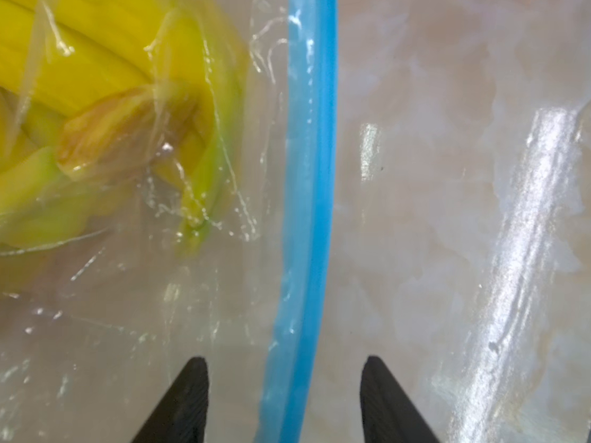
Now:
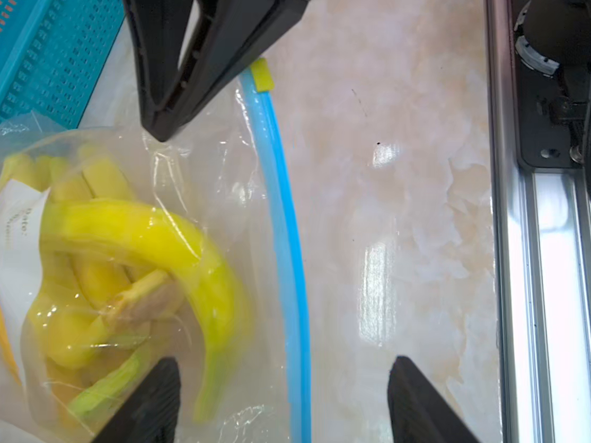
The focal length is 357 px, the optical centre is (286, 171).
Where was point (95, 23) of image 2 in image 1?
out of view
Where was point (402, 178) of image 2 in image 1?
[495, 73]
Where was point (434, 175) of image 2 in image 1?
[562, 77]
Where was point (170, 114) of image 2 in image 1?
moved
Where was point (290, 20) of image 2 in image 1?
moved
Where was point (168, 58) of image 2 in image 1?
moved
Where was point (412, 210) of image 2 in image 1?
[501, 136]
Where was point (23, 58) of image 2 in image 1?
out of view
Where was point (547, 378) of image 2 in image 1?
out of view
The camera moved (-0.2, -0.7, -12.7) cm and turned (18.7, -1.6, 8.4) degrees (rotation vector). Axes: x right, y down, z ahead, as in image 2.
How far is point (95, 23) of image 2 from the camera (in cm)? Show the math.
Match in image 1: out of view, so can't triangulate
Depth: about 39.8 cm
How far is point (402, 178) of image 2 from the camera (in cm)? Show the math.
Match in image 1: (495, 73)
Lens distortion: small, but non-square pixels can throw off triangulation
Depth: about 28.1 cm
